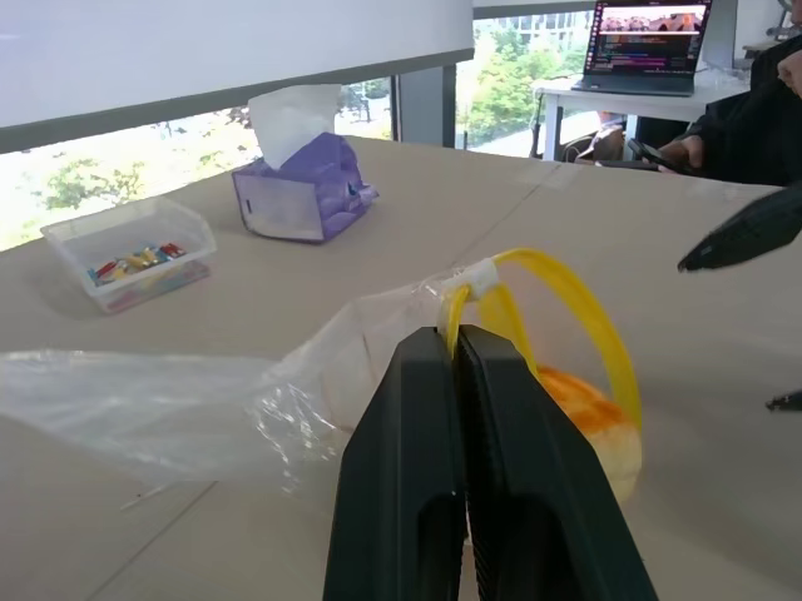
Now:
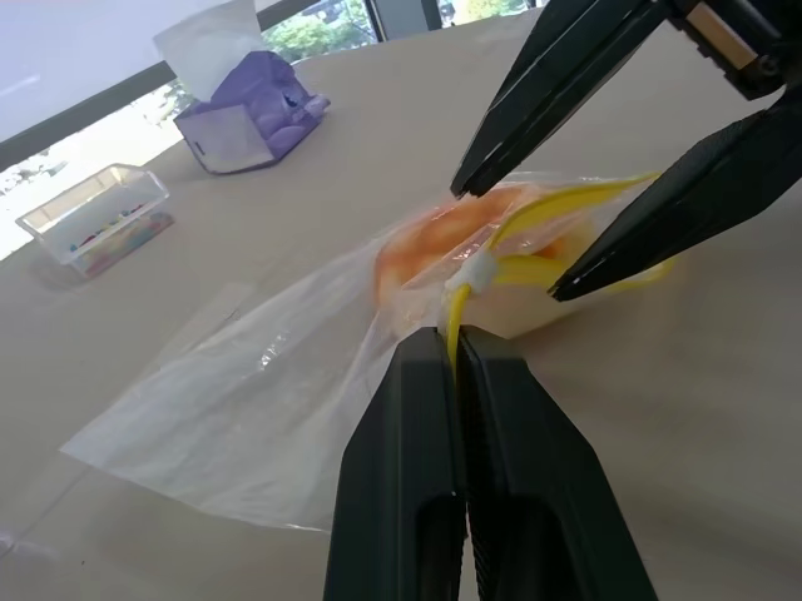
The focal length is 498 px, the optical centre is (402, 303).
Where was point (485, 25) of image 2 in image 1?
[521, 165]
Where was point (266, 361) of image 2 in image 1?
hidden
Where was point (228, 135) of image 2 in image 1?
[285, 205]
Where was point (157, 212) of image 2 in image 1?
[198, 261]
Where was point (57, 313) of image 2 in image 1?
[70, 345]
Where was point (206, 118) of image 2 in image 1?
[267, 182]
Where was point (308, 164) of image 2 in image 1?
[358, 256]
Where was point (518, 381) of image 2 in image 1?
on the gripper
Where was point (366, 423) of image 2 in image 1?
on the gripper
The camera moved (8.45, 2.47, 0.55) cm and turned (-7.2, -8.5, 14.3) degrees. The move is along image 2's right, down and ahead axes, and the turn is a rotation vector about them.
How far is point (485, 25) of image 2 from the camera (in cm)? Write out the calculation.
In image 1: (521, 165)
Lens distortion: small
Without the rotation = (521, 165) rotated by (7.2, 8.5, -14.3) degrees = (559, 50)
Disparity in x = 559 - 485 = 74 px
Pixels from centre = 559 - 402 = 157 px
Depth = (focal length * move right - pixels from centre * move ahead) / disparity = (498 * 8.45 - 157 * 0.55) / 74 = (4208.1 - 86.35) / 74 = 4121.75 / 74 = 55.7 cm
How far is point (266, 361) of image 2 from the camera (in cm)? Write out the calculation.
In image 1: hidden, so can't triangulate
Estimated depth: about 21.9 cm
